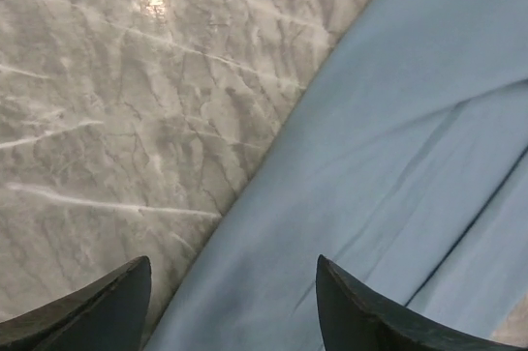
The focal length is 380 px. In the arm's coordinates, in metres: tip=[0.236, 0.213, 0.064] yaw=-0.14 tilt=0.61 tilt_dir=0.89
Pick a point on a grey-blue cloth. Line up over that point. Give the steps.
Grey-blue cloth: pixel (404, 172)
Where the gripper would land: (198, 217)
Gap right in the picture ~ 0.129 m
Gap up in the picture ~ 0.014 m
Picture right, in the arm's axes = (cos(yaw), sin(yaw)) = (cos(-0.14), sin(-0.14)) = (0.990, -0.140)
Picture up, in the arm's axes = (-sin(yaw), cos(yaw)) = (0.140, 0.990)
Move = gap right * picture right + gap up * picture up = 0.129 * (0.990, -0.140) + 0.014 * (0.140, 0.990) = (0.130, -0.004) m
Goal = tip + move = (0.236, 0.213) + (0.130, -0.004) = (0.366, 0.209) m
Distance to move = sqrt(0.130**2 + (-0.004)**2) = 0.130 m
Lined up before the move (within 0.02 m)? 0.130 >= 0.02, so no
